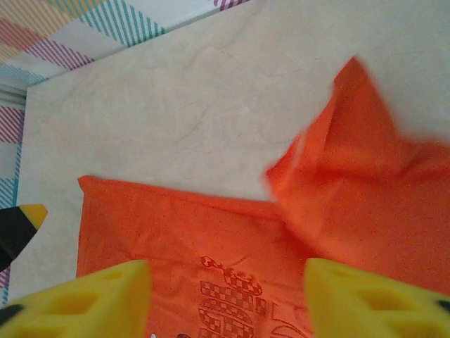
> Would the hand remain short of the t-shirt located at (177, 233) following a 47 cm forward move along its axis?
No
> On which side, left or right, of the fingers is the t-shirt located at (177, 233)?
Left
